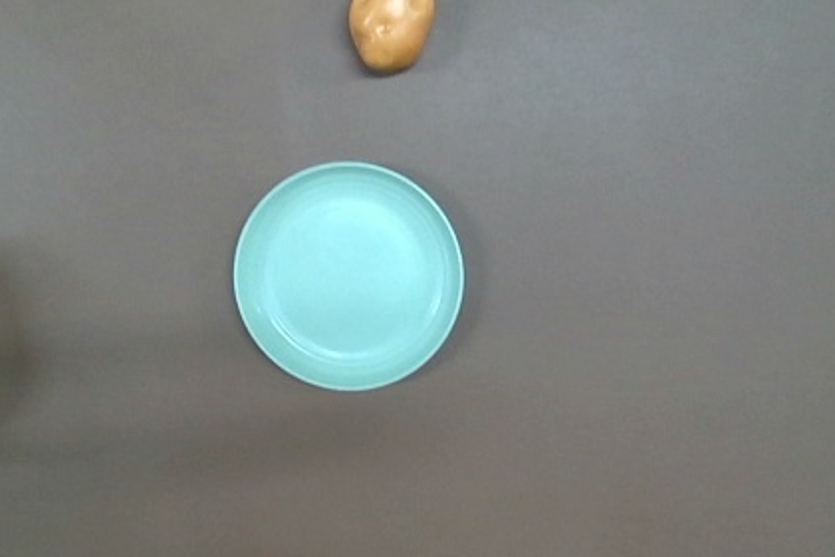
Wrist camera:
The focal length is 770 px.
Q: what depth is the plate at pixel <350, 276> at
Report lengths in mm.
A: 674 millimeters
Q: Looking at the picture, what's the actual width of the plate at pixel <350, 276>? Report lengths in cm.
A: 19.6 centimeters
